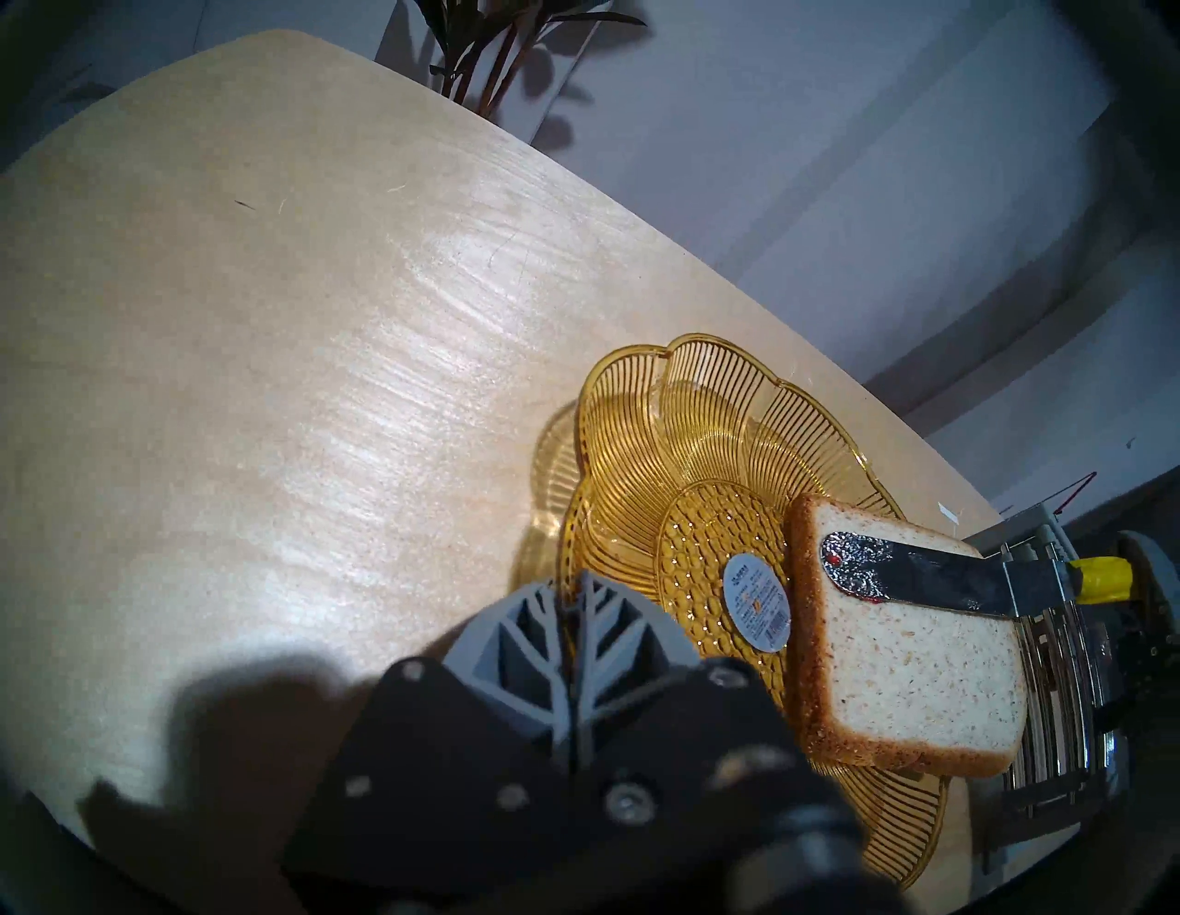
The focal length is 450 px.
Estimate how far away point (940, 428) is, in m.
1.842
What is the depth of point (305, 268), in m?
0.144
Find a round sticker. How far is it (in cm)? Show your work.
Pixel: (756, 598)
Edge pixels: (733, 556), (780, 649)
Size in pixels = sqrt((780 - 733)^2 + (649 - 556)^2) = 104 px
Real size: about 3.8 cm
Depth = focal length * real size / size in pixels = 450 * 3.8 / 104 = 16.4 cm
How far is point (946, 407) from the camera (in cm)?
183.9
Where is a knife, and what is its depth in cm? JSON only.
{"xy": [874, 570], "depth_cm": 16.8}
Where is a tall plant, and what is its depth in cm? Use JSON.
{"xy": [464, 30], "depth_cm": 80.2}
